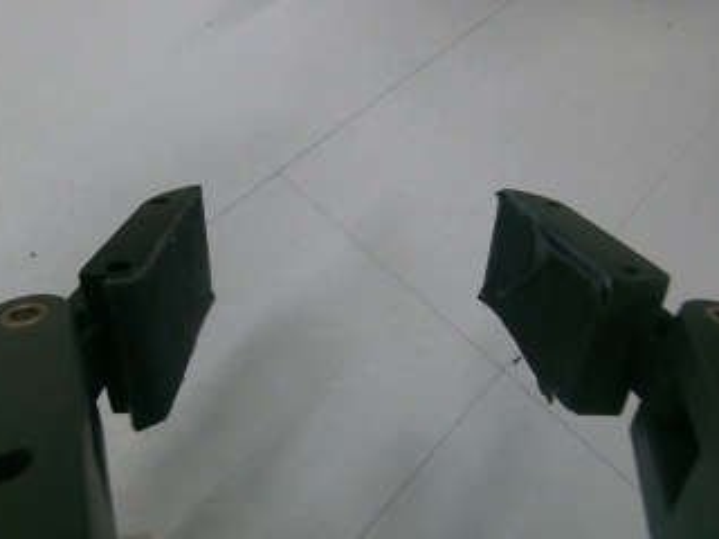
Query: the depth at the spot at (574, 149)?
A. 9 cm
B. 18 cm
Result: B. 18 cm
Query: the depth at the spot at (684, 124)?
A. 53 cm
B. 12 cm
C. 19 cm
D. 32 cm
Result: C. 19 cm
Query: the depth at the spot at (475, 450)?
A. 26 cm
B. 53 cm
C. 13 cm
Result: C. 13 cm
Query: the depth at the spot at (654, 378)?
A. 17 cm
B. 78 cm
C. 8 cm
D. 36 cm
Result: C. 8 cm
